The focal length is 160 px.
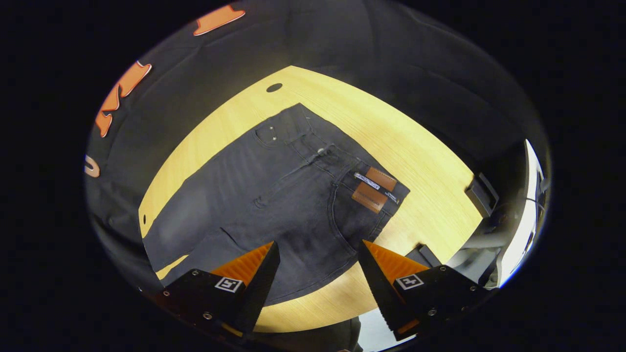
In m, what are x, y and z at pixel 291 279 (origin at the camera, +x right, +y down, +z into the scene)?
(-0.032, 0.160, 0.179)

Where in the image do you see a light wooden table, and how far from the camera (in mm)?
(415, 147), 236 mm

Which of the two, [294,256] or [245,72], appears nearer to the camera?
[294,256]

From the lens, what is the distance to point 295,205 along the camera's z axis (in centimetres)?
22.1

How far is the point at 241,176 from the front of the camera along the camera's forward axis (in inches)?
10.75

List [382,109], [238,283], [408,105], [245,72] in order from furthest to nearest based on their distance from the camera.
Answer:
[408,105] → [245,72] → [382,109] → [238,283]

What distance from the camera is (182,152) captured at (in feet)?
1.312

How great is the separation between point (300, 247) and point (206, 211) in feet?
0.698

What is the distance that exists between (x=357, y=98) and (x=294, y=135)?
0.596ft

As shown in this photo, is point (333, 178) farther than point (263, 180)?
No

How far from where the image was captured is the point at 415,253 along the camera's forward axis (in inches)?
6.50

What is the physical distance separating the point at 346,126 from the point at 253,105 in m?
0.282

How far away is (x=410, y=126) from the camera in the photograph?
255mm

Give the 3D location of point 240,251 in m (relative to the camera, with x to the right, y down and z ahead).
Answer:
(-0.116, 0.128, 0.207)

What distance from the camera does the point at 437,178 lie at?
0.677ft

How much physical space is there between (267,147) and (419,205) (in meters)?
0.288

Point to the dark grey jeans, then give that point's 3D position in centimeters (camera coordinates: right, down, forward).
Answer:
(274, 195), at (-6.2, 2.8, 23.7)

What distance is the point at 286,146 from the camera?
0.908 ft

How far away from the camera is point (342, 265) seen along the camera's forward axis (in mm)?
178
